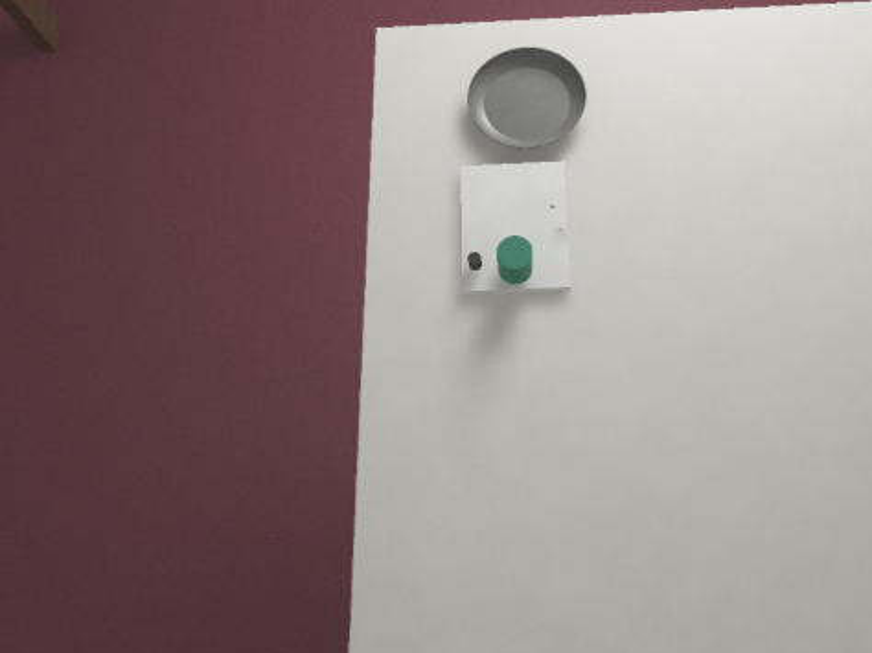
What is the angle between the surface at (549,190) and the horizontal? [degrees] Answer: 0 degrees.
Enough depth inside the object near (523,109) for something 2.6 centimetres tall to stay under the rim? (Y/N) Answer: N.
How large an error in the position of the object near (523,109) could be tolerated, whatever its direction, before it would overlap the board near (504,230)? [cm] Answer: 2.0 centimetres.
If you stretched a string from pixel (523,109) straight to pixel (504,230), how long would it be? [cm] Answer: 20.0 centimetres.
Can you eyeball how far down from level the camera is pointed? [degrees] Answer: 69 degrees.
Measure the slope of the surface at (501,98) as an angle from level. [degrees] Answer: 0 degrees.
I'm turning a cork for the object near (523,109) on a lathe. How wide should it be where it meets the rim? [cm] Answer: 16.6 centimetres.
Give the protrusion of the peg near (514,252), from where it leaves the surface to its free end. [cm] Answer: 4.9 centimetres.
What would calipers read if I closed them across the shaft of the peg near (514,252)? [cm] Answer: 4.7 centimetres.
